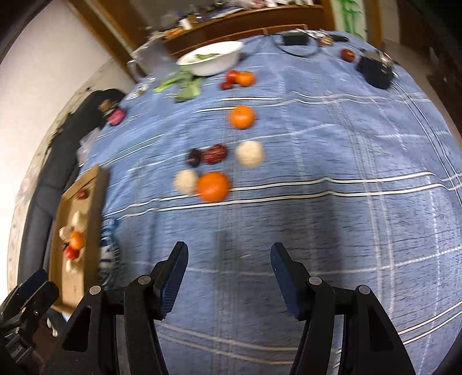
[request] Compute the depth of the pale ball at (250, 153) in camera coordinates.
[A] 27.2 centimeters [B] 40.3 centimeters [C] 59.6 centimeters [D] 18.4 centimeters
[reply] D
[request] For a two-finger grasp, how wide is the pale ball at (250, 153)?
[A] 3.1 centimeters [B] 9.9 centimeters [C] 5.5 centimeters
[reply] A
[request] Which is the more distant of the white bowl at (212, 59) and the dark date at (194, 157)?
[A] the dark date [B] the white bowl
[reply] B
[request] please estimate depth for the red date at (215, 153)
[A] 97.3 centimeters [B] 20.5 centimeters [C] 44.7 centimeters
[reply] B
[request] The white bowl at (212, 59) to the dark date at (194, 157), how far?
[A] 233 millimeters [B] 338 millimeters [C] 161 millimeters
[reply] A
